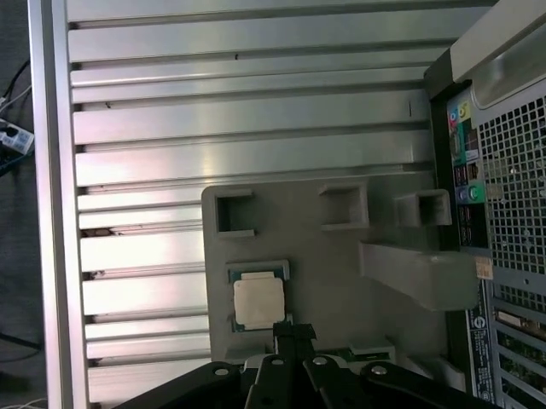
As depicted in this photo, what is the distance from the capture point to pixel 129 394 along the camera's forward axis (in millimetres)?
306

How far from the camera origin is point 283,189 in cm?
31.0

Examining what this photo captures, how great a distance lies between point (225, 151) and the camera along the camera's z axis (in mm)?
317

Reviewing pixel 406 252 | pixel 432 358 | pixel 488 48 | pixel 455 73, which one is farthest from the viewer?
pixel 432 358

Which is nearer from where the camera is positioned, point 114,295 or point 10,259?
point 114,295

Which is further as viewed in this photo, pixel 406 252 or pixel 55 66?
pixel 55 66

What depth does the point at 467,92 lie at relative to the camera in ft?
0.897

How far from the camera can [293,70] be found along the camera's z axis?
323mm

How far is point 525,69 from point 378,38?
14.5 centimetres

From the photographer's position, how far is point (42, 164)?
0.310 m

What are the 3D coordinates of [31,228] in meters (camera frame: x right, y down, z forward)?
(-0.800, 0.067, 1.104)

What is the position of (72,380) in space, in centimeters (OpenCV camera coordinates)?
(-18.4, 15.8, 30.6)

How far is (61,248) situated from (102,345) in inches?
3.83

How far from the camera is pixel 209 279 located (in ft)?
1.001

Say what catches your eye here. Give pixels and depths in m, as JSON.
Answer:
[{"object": "tall post", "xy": [417, 272], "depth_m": 0.179}, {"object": "grey holder", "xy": [325, 280], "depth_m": 0.307}, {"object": "computer case", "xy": [499, 153], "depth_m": 0.243}, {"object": "cpu", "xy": [258, 302], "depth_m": 0.291}]

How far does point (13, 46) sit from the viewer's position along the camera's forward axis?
1140mm

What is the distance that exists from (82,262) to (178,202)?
0.104 meters

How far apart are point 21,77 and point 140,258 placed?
3.971ft
